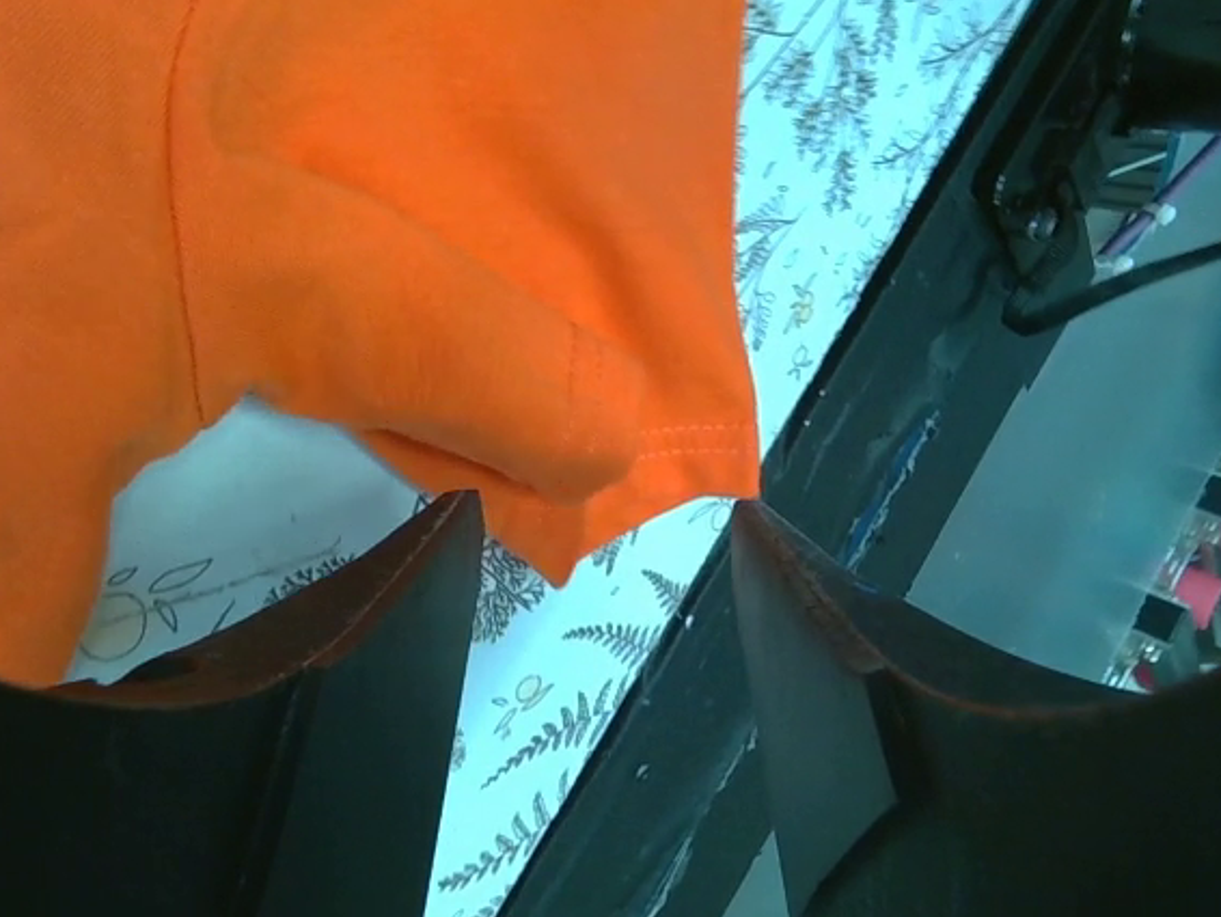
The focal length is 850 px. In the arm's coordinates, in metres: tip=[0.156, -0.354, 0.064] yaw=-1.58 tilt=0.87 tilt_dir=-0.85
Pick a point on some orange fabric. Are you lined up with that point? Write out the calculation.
Orange fabric: at (372, 158)
Spot straight below the gripper: (533, 479)
Gap right in the picture ≈ -0.020 m
Gap up in the picture ≈ 0.060 m
Picture right, in the arm's axes = (cos(yaw), sin(yaw)) = (cos(-1.58), sin(-1.58)) = (-0.009, -1.000)
Picture up, in the arm's axes = (-sin(yaw), cos(yaw)) = (1.000, -0.009)
Move = gap right × picture right + gap up × picture up = -0.020 × (-0.009, -1.000) + 0.060 × (1.000, -0.009) = (0.060, 0.019) m
Target = tip + move = (0.156, -0.354) + (0.060, 0.019) = (0.216, -0.335) m
Length of the move = √(0.060² + 0.019²) = 0.063 m
Lined up (within 0.02 m)? 0.063 ≥ 0.02, so no
